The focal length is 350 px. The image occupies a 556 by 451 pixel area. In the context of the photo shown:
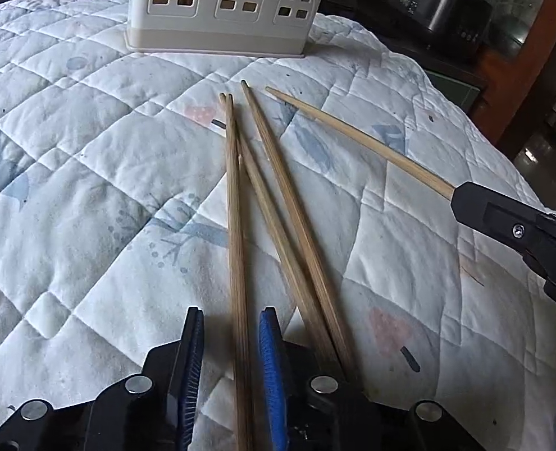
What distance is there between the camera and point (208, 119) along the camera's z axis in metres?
0.223

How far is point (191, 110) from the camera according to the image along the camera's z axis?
0.738ft

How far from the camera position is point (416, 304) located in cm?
17.2

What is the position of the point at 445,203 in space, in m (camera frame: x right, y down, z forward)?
(0.130, -0.017, 0.247)

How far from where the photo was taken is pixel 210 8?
0.267 meters

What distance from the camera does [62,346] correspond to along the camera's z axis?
0.105 meters

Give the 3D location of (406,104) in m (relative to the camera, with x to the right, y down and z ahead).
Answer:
(0.149, -0.136, 0.359)

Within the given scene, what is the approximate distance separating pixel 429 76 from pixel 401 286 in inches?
32.32

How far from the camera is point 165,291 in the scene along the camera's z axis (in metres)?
0.134

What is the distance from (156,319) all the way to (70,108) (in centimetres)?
16.3

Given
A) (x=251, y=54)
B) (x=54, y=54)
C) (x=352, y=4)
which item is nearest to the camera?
(x=54, y=54)

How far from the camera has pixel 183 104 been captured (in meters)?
0.228

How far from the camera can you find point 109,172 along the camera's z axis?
166 millimetres

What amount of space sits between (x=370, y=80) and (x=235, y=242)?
0.308 m

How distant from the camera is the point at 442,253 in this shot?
0.207 metres

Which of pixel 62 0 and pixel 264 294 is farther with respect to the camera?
pixel 62 0

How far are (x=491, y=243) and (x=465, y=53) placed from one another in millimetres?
916

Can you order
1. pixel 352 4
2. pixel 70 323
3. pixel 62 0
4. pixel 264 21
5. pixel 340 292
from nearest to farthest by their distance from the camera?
1. pixel 70 323
2. pixel 340 292
3. pixel 264 21
4. pixel 62 0
5. pixel 352 4

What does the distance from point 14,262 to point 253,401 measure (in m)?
0.116

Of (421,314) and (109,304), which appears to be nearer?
(109,304)

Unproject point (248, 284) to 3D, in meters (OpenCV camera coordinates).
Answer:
(-0.013, 0.026, 0.149)

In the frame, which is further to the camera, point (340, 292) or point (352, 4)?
point (352, 4)

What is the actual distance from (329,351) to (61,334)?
107 millimetres
